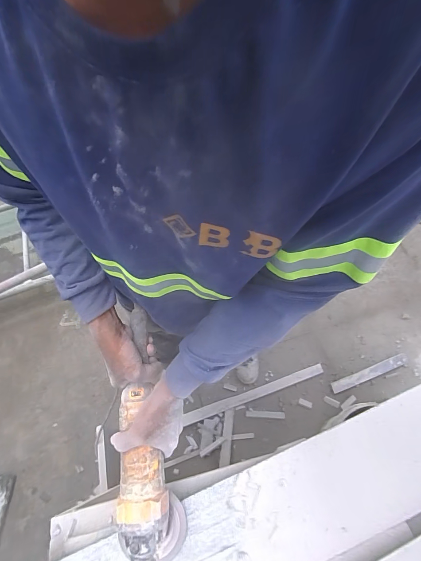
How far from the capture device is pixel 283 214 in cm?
20.9

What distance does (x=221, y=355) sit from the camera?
390 mm

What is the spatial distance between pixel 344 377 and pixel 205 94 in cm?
137.7

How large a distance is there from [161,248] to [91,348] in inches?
54.94

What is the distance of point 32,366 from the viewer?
142.0cm

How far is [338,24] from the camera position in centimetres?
12.9

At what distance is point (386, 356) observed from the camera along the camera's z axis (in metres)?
1.30

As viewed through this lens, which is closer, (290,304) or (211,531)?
(290,304)

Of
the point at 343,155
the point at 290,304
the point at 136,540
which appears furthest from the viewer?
the point at 136,540

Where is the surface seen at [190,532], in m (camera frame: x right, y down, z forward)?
(-0.032, 0.412, 0.479)

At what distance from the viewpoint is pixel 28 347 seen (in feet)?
4.86

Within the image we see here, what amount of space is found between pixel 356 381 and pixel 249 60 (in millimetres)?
1387

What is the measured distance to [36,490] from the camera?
122.1 cm

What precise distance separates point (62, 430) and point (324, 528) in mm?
1173

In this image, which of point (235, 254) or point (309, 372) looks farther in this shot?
point (309, 372)

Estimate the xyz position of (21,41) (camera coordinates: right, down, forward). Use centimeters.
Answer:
(-10.5, -13.2, 16.3)

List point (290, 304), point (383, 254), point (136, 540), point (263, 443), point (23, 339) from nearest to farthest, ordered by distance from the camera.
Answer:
1. point (383, 254)
2. point (290, 304)
3. point (136, 540)
4. point (263, 443)
5. point (23, 339)

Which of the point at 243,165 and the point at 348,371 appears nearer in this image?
the point at 243,165

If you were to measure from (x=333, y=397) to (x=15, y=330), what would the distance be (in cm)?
159.9

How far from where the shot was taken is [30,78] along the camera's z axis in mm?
178

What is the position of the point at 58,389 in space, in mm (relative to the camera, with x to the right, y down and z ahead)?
(-705, 505, 1363)

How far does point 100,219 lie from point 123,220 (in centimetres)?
2.2

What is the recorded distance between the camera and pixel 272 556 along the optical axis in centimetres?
44.8
